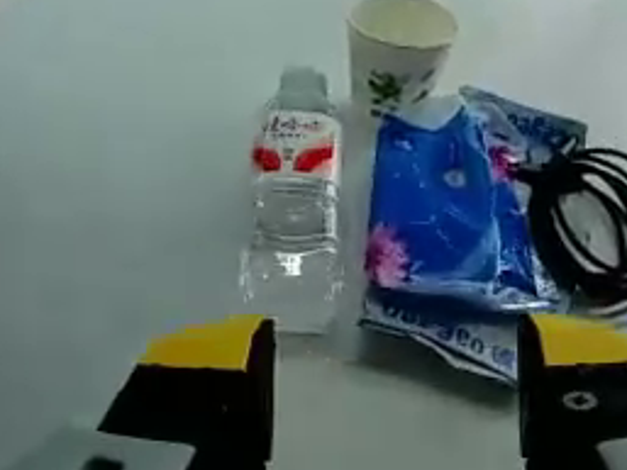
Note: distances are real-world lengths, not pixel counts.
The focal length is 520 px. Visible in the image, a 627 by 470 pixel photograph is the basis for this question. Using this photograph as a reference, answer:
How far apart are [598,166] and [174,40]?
355 millimetres

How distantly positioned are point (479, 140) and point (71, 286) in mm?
263

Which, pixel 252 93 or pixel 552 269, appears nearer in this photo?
pixel 552 269

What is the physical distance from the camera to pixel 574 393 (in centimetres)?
7.3

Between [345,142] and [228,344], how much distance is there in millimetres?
266

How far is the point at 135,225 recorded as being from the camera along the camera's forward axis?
12.08 inches

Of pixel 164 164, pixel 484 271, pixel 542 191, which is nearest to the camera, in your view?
pixel 484 271

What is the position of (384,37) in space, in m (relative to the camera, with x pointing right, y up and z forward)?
(0.046, 0.130, 0.319)

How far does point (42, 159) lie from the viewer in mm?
330

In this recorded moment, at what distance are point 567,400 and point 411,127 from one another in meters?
0.271

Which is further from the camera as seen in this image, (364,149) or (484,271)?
(364,149)

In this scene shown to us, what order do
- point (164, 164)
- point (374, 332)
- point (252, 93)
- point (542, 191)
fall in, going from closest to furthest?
point (374, 332)
point (542, 191)
point (164, 164)
point (252, 93)

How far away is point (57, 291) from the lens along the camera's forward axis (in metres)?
0.278

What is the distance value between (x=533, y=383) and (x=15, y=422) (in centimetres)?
26.2

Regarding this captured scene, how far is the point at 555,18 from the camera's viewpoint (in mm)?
469

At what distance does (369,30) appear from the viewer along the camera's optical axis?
0.318m

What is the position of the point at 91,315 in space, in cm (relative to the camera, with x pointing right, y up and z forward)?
(-12.5, -5.2, 27.2)

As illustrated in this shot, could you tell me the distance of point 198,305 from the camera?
11.08 inches

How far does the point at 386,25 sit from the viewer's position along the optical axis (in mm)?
319

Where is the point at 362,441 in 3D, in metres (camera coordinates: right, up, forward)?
(0.020, -0.105, 0.243)

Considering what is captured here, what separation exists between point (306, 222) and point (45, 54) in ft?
1.013

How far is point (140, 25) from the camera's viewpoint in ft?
1.379

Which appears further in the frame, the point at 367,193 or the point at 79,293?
the point at 367,193
